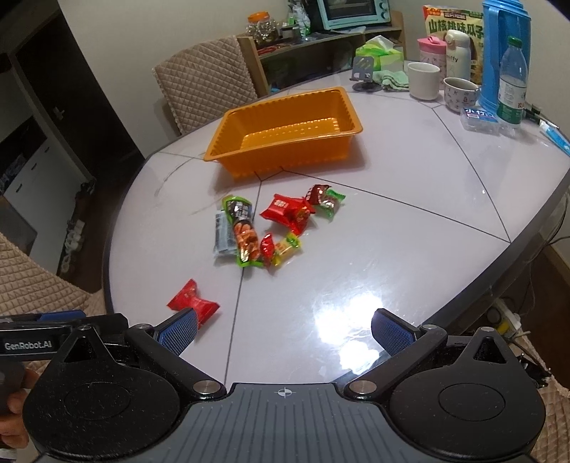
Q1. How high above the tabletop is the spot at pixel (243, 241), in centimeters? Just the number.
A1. 3.1

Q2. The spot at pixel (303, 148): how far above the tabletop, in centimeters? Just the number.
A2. 4.3

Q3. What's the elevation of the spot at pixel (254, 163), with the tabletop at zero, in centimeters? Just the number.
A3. 2.5

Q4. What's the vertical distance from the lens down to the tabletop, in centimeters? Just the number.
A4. 28.8

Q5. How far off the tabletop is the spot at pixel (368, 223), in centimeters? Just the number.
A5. 0.0

